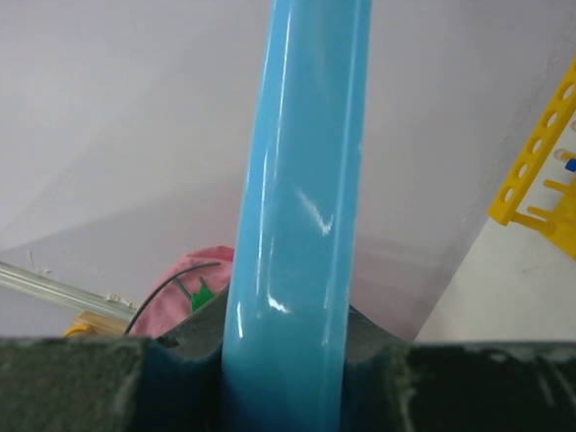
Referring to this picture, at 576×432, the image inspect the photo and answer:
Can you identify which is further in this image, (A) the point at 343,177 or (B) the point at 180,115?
(B) the point at 180,115

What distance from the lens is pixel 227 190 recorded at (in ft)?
2.283

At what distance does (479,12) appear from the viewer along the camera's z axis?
576mm

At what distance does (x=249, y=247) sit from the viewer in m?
0.070

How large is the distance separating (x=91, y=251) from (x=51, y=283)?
0.130 metres

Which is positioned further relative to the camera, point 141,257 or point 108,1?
point 141,257

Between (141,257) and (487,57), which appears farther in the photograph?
(141,257)

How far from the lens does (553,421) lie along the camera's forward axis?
0.030 m

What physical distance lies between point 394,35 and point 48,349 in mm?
663

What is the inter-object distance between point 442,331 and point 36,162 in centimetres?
80.3

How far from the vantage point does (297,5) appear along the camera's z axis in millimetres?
79

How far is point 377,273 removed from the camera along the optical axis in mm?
744

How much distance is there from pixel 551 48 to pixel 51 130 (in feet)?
2.773

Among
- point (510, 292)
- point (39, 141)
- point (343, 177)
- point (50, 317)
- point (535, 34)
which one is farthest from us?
point (50, 317)

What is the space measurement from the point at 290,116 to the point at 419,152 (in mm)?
631

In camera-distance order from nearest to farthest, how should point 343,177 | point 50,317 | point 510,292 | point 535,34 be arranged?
point 343,177 → point 510,292 → point 535,34 → point 50,317

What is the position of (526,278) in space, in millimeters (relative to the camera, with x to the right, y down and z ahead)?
(322, 85, 517)

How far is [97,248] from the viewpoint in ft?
2.508

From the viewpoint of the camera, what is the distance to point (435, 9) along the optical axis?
0.580 meters

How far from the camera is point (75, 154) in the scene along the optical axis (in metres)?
0.698

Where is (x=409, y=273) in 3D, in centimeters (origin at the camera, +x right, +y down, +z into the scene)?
(23.2, 10.9, 73.8)

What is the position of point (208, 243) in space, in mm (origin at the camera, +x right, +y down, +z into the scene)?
(-153, 53, 737)

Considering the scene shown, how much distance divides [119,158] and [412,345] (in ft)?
2.432
